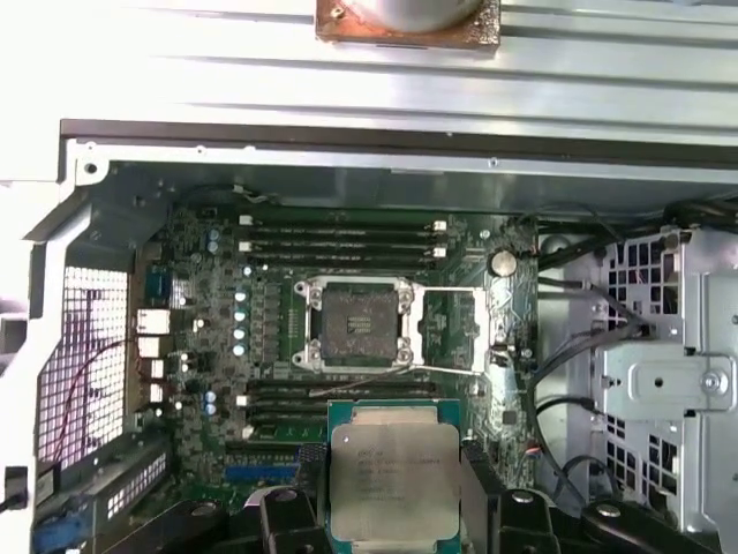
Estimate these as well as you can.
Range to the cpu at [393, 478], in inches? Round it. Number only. 6
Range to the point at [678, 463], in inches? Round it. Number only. 12
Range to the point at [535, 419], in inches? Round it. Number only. 14
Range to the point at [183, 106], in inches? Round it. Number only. 15
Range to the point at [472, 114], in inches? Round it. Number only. 16
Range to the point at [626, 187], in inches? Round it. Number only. 11
